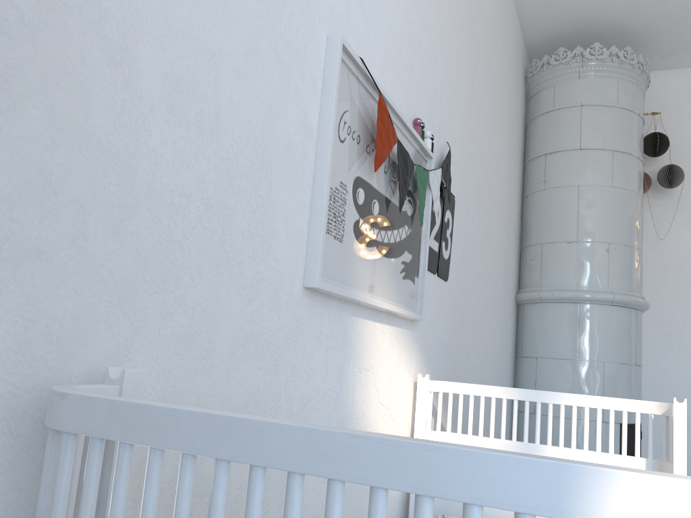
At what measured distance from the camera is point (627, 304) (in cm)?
331

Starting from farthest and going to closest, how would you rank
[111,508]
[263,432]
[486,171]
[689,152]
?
[689,152]
[486,171]
[111,508]
[263,432]

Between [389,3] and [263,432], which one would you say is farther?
[389,3]

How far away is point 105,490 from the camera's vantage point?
1.97 ft

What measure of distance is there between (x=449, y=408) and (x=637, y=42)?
3.04m

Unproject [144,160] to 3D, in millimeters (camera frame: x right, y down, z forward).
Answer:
(-238, -122, 708)

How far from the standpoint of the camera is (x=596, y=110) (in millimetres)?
3485

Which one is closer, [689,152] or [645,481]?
[645,481]

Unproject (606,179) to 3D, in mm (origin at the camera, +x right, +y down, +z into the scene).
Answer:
(1492, -484, 3415)

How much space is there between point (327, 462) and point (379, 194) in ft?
3.33

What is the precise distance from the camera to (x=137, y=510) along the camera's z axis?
708 millimetres

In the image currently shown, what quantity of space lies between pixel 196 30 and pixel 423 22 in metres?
1.12

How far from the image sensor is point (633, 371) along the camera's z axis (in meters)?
3.31

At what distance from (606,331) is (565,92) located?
143 centimetres

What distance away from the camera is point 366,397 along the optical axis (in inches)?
54.3

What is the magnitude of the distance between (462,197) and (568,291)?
54.9 inches

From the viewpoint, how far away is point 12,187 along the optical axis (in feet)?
1.81

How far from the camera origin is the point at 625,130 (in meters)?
3.49

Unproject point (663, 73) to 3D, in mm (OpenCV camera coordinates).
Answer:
(2126, -1270, 3998)

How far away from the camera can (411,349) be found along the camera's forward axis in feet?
5.58

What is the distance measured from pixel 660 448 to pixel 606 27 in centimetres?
256

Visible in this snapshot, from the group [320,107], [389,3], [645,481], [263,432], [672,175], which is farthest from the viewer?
[672,175]

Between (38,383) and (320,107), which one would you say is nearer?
(38,383)
